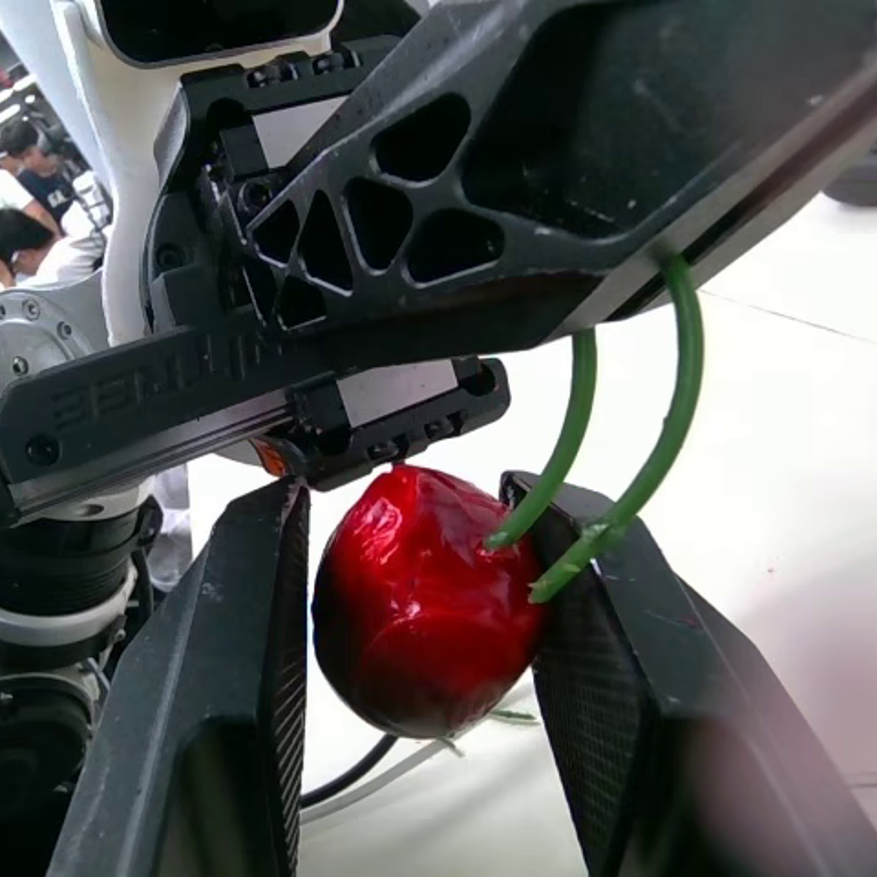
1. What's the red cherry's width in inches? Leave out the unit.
1.0
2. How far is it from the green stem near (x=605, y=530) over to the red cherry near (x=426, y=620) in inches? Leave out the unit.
0.8
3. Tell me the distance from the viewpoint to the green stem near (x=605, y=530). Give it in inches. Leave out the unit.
2.7
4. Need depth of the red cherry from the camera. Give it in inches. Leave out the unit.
2.8
